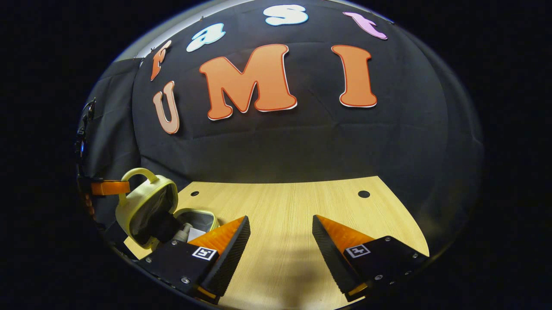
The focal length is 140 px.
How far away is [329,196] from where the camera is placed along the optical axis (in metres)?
0.527

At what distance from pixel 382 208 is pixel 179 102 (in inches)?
39.94

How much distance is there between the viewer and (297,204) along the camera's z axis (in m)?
0.516

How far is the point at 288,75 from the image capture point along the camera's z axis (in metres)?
0.391

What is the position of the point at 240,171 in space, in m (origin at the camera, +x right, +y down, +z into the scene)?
(-0.175, 0.065, 0.653)

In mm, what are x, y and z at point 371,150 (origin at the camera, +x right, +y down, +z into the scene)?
(411, -43, 500)

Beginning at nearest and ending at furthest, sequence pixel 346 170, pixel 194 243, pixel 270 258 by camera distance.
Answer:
pixel 194 243 → pixel 270 258 → pixel 346 170

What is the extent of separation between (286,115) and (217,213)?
0.513m

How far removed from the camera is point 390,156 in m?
0.494

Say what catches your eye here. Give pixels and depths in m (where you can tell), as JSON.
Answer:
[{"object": "skin care product", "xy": [183, 233]}, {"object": "bench", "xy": [297, 224], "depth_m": 0.416}, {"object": "suitcase", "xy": [148, 206]}]

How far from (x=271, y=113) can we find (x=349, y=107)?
0.289m

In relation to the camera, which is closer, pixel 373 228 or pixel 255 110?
pixel 373 228

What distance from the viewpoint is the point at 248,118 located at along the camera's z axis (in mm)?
497

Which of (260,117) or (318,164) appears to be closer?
(260,117)

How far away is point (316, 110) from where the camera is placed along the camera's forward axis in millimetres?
449

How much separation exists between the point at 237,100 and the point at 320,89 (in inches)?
11.78

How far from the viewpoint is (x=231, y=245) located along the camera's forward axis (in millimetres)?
88

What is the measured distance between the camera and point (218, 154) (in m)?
0.610
